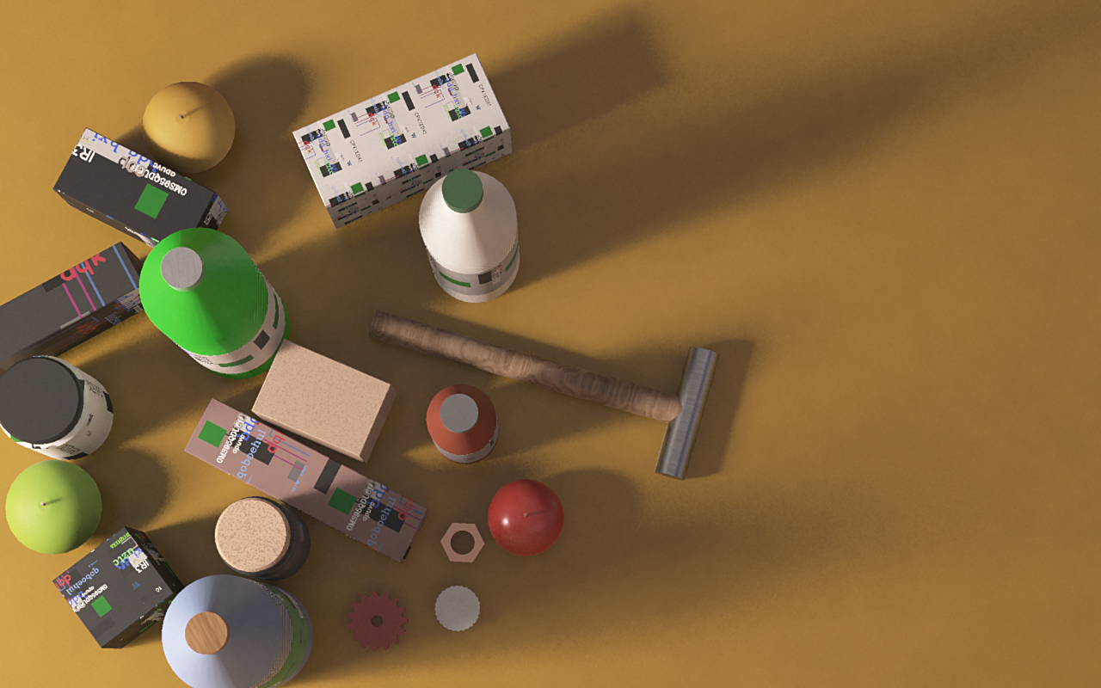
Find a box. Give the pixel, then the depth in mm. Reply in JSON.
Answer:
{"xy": [404, 140], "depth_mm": 1904}

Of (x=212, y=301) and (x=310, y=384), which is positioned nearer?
(x=212, y=301)

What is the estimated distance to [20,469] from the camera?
1963 millimetres

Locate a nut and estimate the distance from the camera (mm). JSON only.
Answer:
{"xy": [451, 535], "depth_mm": 1939}

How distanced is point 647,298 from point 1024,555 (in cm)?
38.5

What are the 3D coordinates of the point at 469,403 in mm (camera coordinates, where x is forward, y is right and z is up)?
(1819, -64, -47)

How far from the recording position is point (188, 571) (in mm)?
1952

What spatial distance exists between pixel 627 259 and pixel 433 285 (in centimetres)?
16.7

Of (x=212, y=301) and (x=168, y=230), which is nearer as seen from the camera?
(x=212, y=301)

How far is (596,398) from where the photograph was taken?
1.951 metres

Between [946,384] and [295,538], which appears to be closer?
[295,538]

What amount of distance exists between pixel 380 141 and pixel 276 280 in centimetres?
16.8

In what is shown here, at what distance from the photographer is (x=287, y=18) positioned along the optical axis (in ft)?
6.613

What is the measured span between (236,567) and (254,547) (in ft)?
0.066

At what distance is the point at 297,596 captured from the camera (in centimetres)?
194.9

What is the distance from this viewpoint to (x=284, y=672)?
6.008 ft

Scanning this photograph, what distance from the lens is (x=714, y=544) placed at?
1955 millimetres

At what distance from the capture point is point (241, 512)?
1.808 metres

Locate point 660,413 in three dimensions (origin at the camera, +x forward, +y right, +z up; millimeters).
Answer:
(1946, 92, -58)
